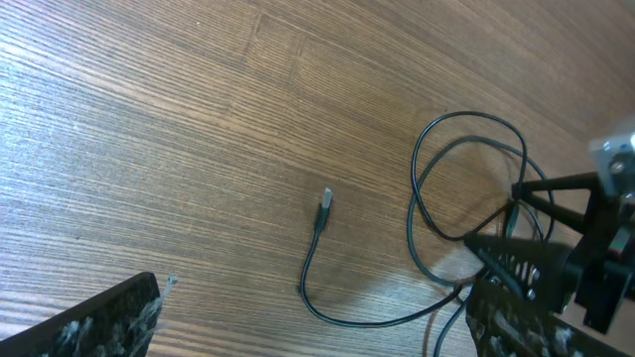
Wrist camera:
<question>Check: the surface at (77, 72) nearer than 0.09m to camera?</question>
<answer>No.</answer>
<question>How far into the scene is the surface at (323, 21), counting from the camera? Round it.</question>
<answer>About 0.26m.</answer>
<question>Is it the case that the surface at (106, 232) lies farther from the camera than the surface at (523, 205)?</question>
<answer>No.</answer>
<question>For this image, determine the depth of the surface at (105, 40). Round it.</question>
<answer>About 0.20m.</answer>
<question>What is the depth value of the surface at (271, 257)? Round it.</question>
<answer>About 0.23m.</answer>
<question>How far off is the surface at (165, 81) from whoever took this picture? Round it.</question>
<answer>About 0.21m.</answer>
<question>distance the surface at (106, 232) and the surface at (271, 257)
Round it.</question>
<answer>About 0.10m.</answer>
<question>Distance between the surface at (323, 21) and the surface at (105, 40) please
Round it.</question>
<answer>About 0.16m.</answer>
